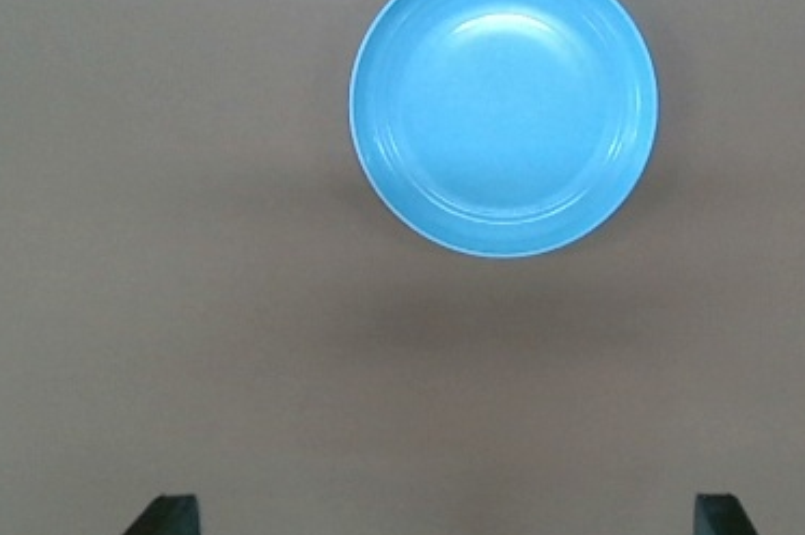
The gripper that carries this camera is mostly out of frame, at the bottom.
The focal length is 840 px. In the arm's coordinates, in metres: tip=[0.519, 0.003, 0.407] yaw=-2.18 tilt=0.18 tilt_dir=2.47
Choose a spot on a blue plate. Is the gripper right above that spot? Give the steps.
Blue plate: at (501, 102)
Where the gripper would land: (493, 126)
Error right in the image ≈ 0.006 m
Error up in the image ≈ 0.015 m
Image right, in the arm's axes = (cos(yaw), sin(yaw)) = (cos(-2.18), sin(-2.18)) = (-0.572, -0.820)
Image up, in the arm's axes = (-sin(yaw), cos(yaw)) = (0.820, -0.572)
Move = error right * image right + error up * image up = 0.006 * (-0.572, -0.820) + 0.015 * (0.820, -0.572) = (0.009, -0.013) m
Target = tip + move = (0.519, 0.003) + (0.009, -0.013) = (0.528, -0.010) m
Distance to move = sqrt(0.009^2 + (-0.013)^2) = 0.016 m
Lined up (within 0.02 m)? 0.016 < 0.02, so yes
